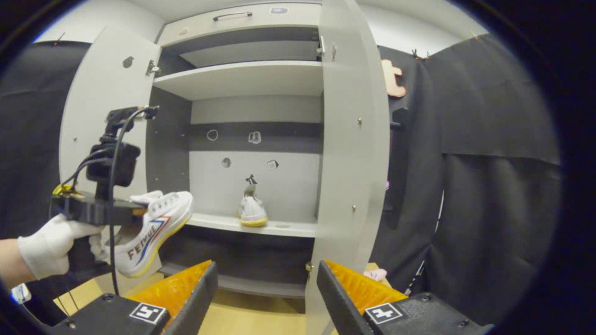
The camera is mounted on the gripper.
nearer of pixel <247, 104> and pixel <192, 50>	pixel <192, 50>
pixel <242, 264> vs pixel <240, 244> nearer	pixel <242, 264>
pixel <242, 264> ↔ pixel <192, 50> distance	83.4 centimeters
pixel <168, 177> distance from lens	54.7 centimeters
